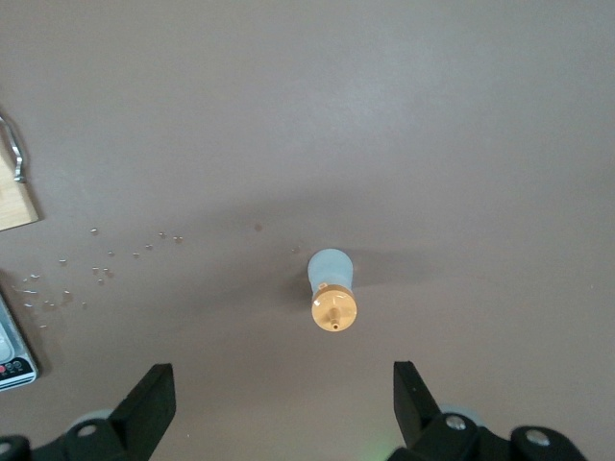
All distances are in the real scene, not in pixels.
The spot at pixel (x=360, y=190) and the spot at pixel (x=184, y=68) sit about 31.4 centimetres from each other.
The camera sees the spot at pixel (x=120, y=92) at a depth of 54.3 centimetres.
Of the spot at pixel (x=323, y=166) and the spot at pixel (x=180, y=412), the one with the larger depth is the spot at pixel (x=180, y=412).
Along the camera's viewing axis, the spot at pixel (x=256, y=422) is 65.9 centimetres out.
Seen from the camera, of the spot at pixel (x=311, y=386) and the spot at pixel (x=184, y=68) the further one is the spot at pixel (x=311, y=386).
